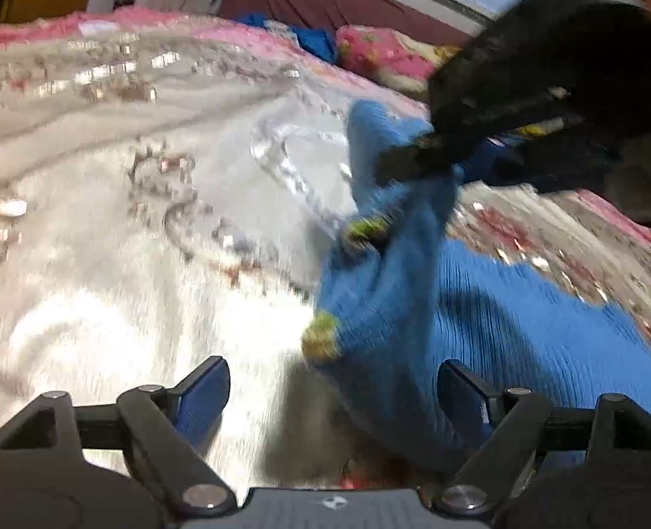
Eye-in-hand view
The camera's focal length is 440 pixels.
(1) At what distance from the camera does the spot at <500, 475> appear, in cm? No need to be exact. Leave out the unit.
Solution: 6
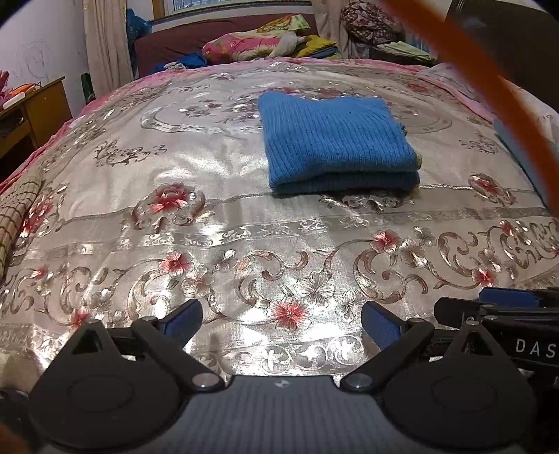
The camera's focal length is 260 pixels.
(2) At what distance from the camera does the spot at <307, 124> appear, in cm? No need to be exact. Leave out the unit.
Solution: 26
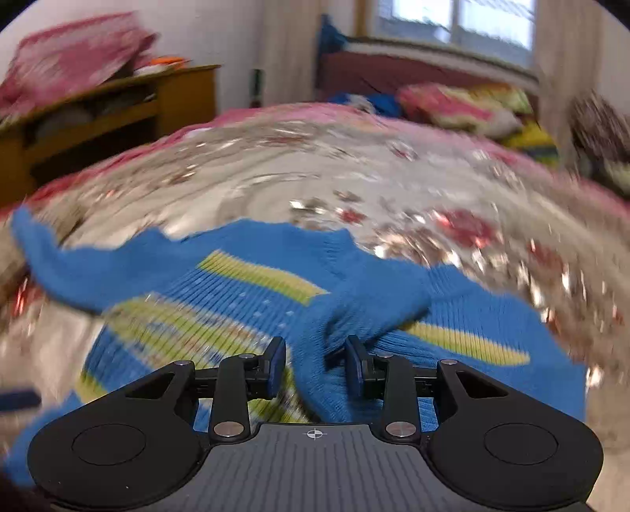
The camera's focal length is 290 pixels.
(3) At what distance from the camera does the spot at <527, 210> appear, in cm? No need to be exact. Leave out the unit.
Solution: 41
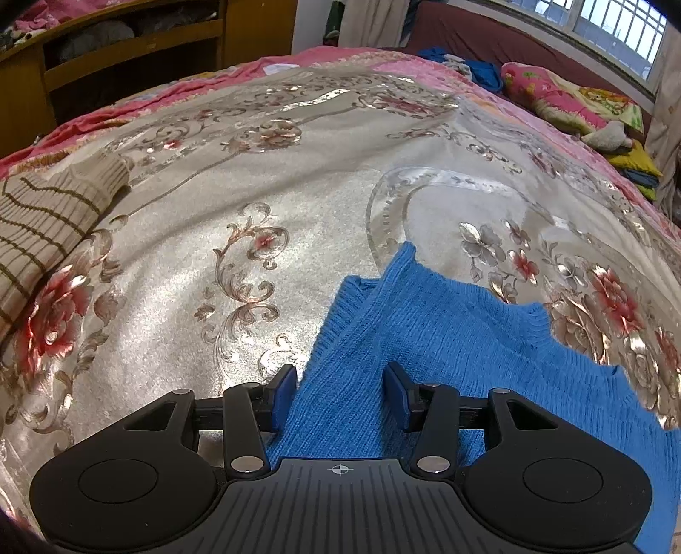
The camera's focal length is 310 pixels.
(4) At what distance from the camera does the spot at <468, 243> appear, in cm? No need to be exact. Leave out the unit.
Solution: 26
